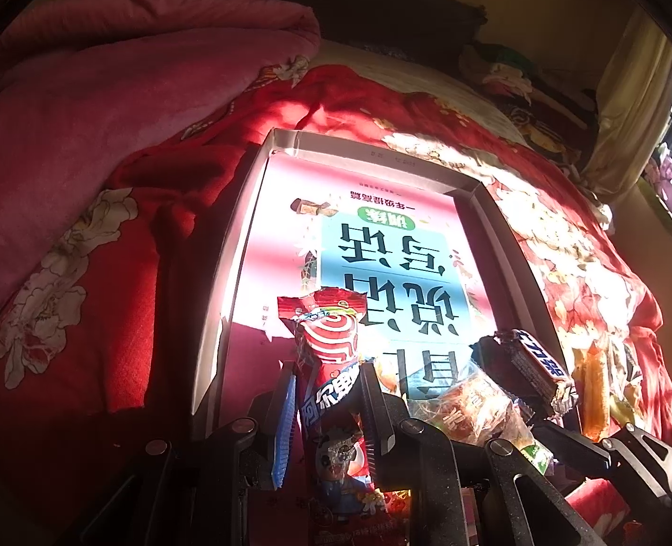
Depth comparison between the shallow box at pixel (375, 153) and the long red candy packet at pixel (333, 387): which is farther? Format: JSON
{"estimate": "shallow box"}

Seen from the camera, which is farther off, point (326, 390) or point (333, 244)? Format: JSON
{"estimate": "point (333, 244)"}

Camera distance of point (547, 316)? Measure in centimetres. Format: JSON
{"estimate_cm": 18.0}

